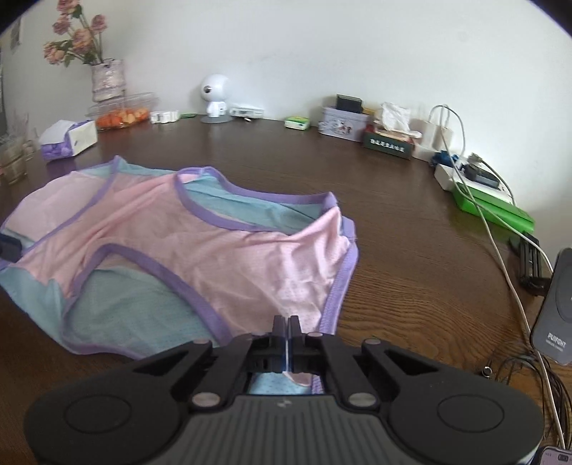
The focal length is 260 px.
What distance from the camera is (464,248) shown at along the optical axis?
0.859 feet

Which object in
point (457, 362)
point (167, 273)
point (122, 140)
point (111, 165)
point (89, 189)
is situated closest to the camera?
point (457, 362)

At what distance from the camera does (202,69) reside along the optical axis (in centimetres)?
60.5

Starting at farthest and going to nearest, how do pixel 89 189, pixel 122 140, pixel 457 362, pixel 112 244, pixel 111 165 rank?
pixel 122 140 > pixel 111 165 > pixel 89 189 > pixel 112 244 > pixel 457 362

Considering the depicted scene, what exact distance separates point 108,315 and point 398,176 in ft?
1.431

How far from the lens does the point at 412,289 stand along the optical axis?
209 millimetres

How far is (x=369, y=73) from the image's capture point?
1.578 ft

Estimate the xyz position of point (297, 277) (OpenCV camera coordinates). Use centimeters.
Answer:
(1.1, 1.4, 20.8)

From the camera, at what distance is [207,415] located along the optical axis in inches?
1.92

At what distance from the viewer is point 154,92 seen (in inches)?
27.35

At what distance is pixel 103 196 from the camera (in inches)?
11.57

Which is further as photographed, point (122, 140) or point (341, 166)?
point (122, 140)

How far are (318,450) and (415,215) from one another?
32.4 cm

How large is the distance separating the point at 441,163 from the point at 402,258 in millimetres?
330

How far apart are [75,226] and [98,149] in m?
0.369

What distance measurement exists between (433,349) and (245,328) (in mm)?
137

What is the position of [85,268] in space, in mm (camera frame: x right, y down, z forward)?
(-186, 8, 200)

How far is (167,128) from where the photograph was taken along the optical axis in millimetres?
563

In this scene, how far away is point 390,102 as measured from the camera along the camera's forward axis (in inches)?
19.90

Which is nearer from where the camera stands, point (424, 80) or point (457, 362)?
point (457, 362)

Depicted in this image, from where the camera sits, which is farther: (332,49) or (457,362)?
(332,49)

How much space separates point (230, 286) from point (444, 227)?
268mm

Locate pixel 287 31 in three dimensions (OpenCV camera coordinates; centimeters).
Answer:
(0.7, -55.8, 47.3)
